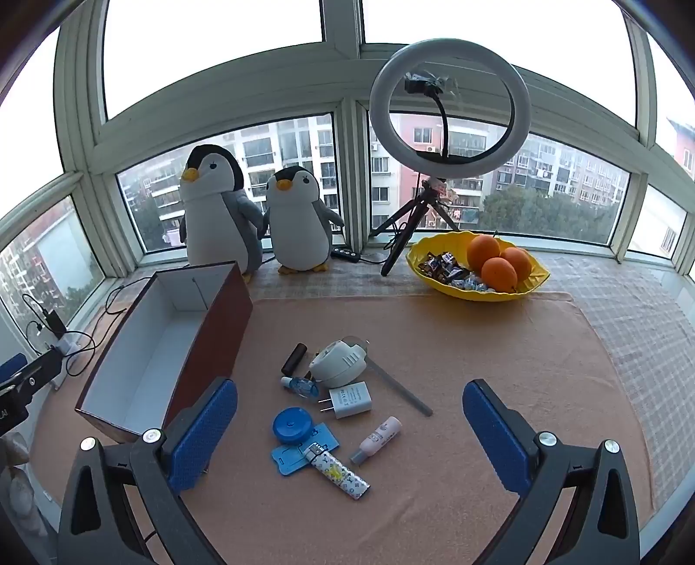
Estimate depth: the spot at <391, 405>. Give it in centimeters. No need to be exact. Looks like 32 centimeters.
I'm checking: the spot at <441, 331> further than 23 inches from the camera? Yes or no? no
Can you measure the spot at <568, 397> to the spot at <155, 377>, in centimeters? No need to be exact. Close to 67 centimeters.
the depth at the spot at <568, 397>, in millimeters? It's about 284 millimeters away.
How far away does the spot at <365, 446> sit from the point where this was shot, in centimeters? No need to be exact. That's 27 centimeters.
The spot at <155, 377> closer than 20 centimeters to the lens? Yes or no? no
